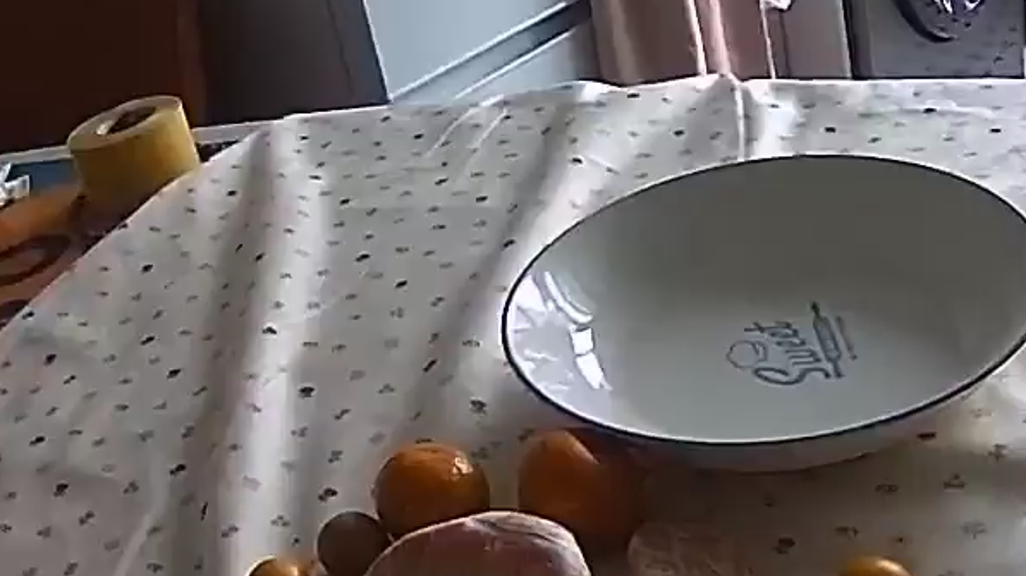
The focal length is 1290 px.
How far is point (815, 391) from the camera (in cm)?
47.7
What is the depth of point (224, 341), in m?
0.590
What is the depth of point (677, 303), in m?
0.540
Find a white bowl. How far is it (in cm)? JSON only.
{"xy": [772, 308], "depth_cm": 53.0}
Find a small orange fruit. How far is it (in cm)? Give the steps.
Position in the image: (428, 487)
Edges: (374, 499), (478, 468)
Apparent size = √((478 − 374)² + (499 − 468)²) = 109 px
Real size ≈ 3.8 cm
Distance = focal length × real size / apparent size = 1290 × 3.8 / 109 = 45.0 cm
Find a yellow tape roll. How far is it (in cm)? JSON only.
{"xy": [141, 145], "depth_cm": 75.5}
